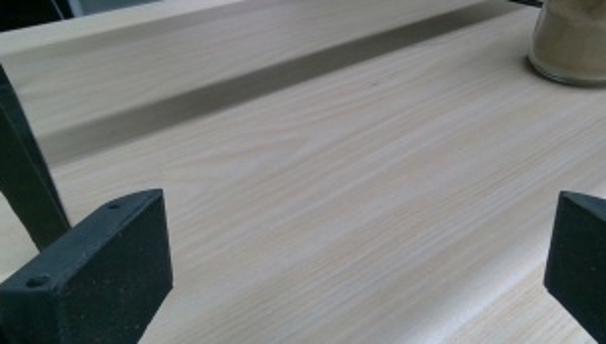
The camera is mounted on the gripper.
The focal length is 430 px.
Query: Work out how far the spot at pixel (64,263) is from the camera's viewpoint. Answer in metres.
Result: 0.069 metres
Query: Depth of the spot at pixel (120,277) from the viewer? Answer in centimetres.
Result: 8.0 centimetres
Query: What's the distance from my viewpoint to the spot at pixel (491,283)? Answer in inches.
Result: 6.1 inches
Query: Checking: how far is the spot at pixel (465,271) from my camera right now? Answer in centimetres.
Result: 15.9 centimetres
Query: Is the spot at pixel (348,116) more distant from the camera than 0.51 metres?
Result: no
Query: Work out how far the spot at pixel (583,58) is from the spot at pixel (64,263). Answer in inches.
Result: 12.5 inches
